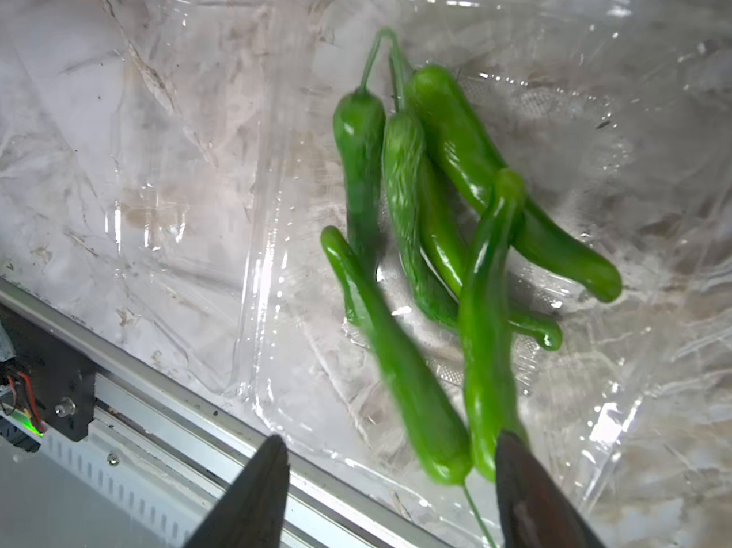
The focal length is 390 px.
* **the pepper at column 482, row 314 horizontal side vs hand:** right
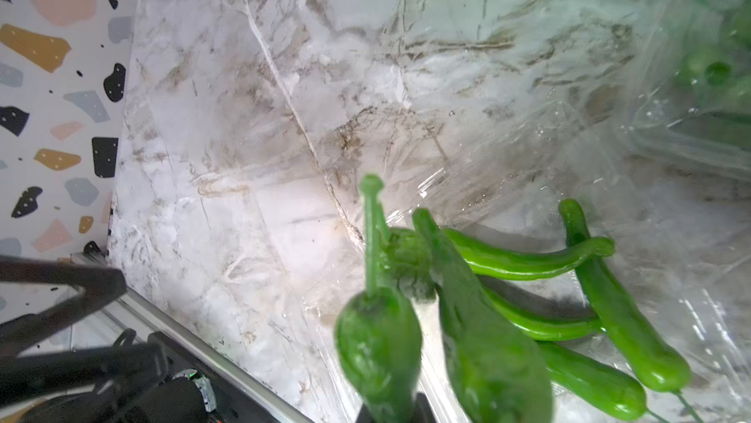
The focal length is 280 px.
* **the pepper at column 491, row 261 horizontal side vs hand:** right
